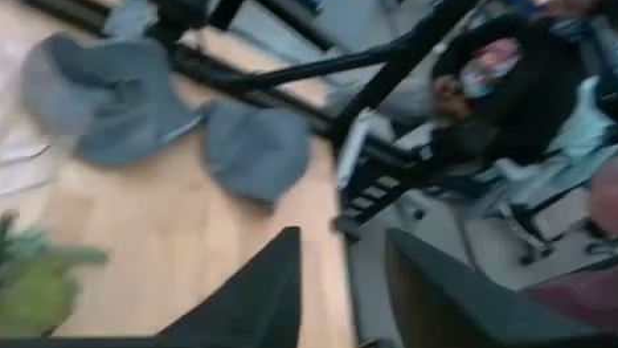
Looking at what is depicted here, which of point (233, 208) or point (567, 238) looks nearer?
point (233, 208)

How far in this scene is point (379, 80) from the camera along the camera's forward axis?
0.754 m

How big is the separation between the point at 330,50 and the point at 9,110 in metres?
0.711

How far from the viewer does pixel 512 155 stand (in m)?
1.585

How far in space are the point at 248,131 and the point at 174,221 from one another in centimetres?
19.3

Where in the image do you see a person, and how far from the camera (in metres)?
(504, 77), 0.950 metres

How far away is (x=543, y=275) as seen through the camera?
3.056m

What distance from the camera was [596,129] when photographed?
1.578 m

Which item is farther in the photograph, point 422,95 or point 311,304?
point 422,95

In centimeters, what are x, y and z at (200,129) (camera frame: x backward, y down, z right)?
(-66.7, -7.1, -17.0)

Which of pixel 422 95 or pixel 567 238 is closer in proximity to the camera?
pixel 422 95

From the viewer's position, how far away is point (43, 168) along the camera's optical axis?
1.576ft

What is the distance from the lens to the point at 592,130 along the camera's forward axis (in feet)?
5.204

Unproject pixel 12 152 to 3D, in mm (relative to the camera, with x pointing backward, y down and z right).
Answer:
(-471, -24, -334)

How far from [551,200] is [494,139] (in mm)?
1975

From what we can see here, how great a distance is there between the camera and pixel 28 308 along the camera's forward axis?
329 millimetres

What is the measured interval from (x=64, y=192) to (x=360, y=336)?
43.0cm

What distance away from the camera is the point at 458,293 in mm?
69
